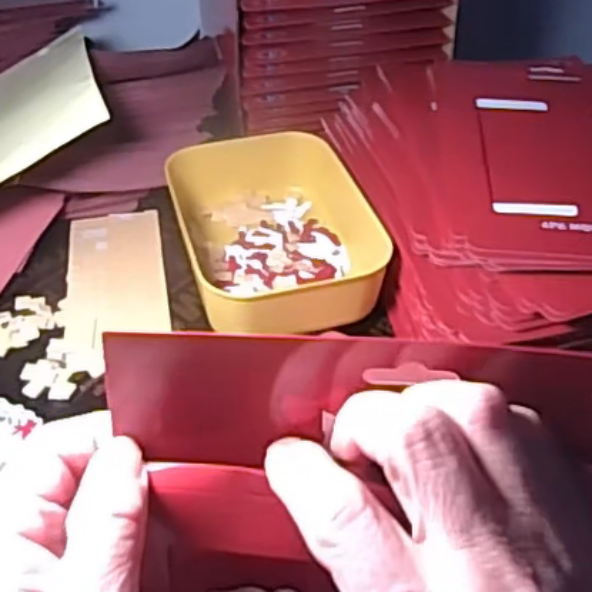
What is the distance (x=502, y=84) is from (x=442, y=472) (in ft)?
1.705

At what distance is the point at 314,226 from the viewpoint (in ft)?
2.177

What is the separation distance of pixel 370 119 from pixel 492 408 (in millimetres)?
470

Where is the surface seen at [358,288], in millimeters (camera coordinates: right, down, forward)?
(45, -8, 580)

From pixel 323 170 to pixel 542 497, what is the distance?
48.5 cm

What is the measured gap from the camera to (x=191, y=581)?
292mm

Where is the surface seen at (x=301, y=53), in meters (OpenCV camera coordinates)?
(0.005, -0.222, 0.698)

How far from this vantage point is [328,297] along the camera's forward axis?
578 millimetres

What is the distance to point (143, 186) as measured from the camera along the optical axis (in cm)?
67.2

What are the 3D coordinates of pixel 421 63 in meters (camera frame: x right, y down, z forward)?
(0.115, -0.212, 0.698)

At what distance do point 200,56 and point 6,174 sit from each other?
0.274m

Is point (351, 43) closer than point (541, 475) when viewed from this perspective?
No

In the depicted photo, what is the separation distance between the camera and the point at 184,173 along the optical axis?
2.136 ft

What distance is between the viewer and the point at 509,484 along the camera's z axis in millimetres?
227

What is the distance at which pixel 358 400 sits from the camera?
257 millimetres

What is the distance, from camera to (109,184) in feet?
2.168

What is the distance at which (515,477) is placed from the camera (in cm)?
22.7

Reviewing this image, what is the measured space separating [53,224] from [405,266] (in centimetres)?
28.6
